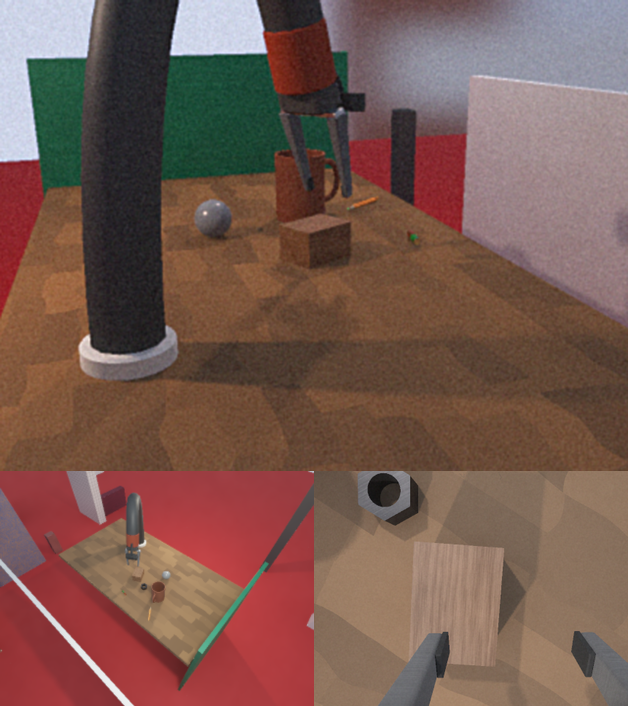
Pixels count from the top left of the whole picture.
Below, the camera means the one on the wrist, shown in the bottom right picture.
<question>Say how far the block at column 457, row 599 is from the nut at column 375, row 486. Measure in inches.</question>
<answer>4.5 inches</answer>
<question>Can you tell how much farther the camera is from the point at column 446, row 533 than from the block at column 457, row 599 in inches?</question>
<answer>1.8 inches</answer>
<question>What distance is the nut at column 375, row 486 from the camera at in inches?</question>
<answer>7.2 inches</answer>
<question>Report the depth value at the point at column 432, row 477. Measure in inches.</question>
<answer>7.5 inches</answer>
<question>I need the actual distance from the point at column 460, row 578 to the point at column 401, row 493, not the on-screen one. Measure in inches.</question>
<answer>3.2 inches</answer>
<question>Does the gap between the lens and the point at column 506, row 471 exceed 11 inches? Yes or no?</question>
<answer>No</answer>
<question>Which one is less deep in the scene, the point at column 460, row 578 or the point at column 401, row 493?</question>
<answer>The point at column 460, row 578</answer>
